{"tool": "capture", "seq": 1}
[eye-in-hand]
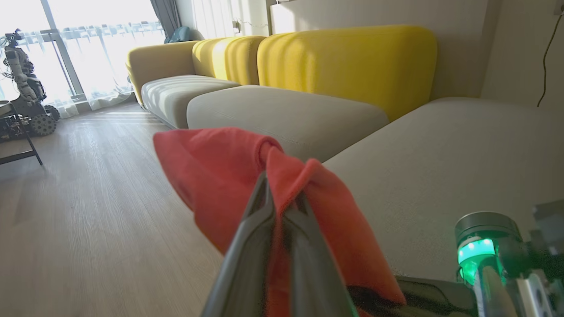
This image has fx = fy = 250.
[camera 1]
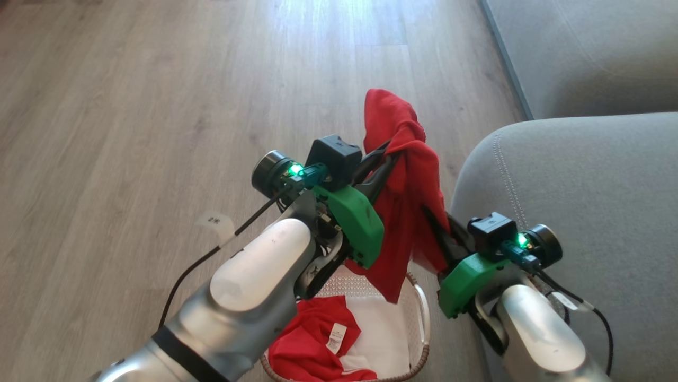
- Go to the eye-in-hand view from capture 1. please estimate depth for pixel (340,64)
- 128 cm
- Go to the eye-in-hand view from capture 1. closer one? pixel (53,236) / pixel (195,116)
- pixel (53,236)
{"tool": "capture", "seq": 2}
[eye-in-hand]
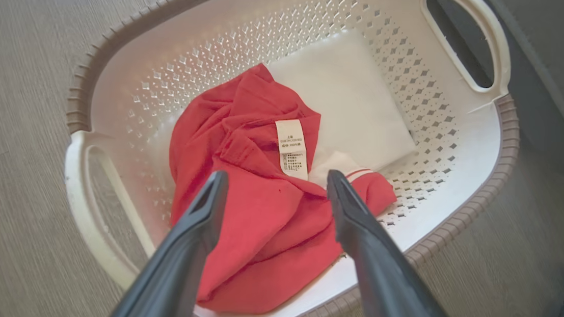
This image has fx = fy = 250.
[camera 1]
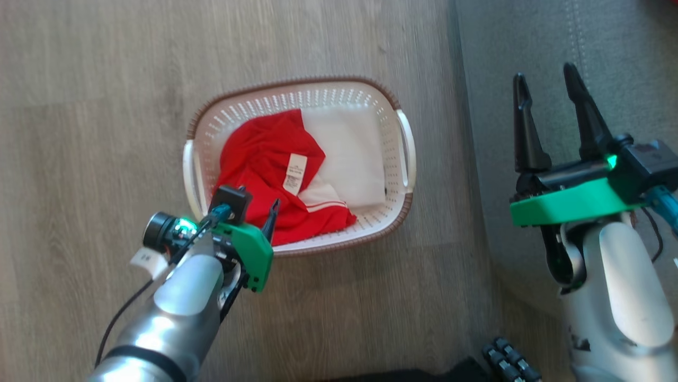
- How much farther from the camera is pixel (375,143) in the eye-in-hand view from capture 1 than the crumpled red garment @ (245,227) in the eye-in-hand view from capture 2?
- 56 cm
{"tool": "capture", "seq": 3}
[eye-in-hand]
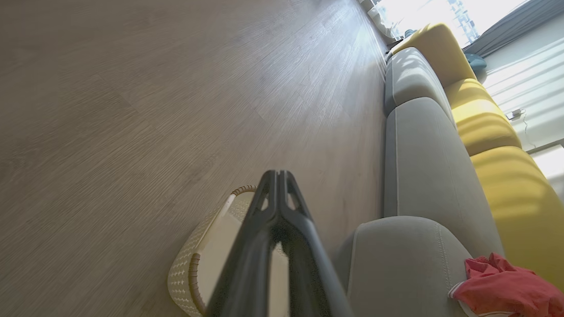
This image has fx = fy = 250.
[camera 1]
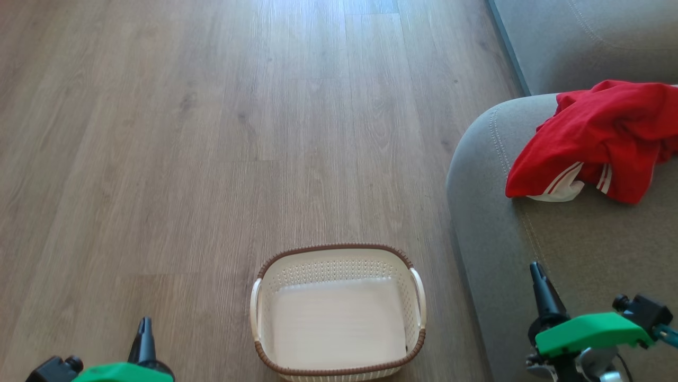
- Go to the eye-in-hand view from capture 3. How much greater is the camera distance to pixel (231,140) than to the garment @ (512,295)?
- 26 cm
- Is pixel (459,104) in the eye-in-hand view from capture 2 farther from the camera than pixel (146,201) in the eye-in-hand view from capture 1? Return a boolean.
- false
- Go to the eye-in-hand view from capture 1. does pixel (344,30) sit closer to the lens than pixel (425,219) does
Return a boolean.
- false
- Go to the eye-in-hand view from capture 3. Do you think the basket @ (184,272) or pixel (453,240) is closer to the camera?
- the basket @ (184,272)
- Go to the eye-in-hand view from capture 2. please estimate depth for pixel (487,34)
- 18 cm
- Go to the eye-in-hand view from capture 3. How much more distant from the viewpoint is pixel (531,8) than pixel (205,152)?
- 206 cm
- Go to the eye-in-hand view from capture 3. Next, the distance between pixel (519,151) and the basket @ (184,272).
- 208 cm
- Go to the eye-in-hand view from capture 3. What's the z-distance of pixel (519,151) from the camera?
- 155 cm
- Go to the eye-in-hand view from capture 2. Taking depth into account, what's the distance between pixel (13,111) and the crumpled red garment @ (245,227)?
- 34 cm
